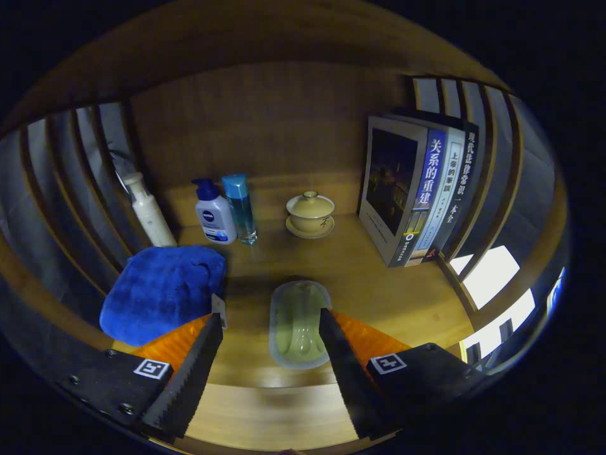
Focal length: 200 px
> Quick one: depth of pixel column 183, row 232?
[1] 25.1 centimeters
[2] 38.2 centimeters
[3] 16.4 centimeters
2
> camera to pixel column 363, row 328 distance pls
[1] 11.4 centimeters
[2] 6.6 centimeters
1
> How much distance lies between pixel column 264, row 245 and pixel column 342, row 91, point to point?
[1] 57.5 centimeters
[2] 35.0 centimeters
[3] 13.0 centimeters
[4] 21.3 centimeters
2
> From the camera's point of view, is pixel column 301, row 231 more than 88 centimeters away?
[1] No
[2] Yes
1
